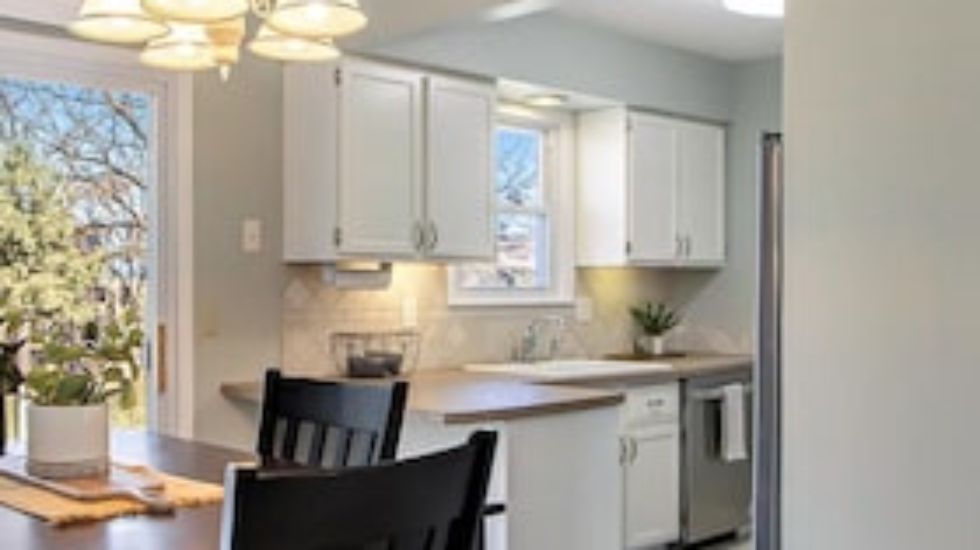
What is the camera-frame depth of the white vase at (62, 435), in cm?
219.5
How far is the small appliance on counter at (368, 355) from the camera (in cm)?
448.0
